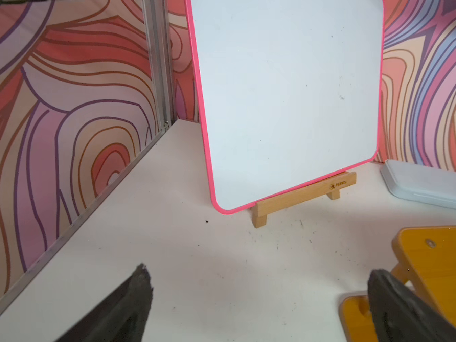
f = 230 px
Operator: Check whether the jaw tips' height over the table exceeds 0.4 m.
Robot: No.
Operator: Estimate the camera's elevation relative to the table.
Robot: About 0.294 m.
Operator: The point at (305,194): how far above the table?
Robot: About 0.054 m.
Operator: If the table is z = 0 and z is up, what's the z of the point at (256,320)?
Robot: About 0.000 m.
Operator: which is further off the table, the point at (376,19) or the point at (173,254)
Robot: The point at (376,19).
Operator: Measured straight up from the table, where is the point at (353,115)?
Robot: About 0.128 m.
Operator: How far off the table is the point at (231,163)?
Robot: About 0.112 m.
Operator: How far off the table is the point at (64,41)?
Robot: About 0.190 m.
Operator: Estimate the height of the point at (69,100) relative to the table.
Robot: About 0.123 m.
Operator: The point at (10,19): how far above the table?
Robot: About 0.220 m.
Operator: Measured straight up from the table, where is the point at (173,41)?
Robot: About 0.150 m.
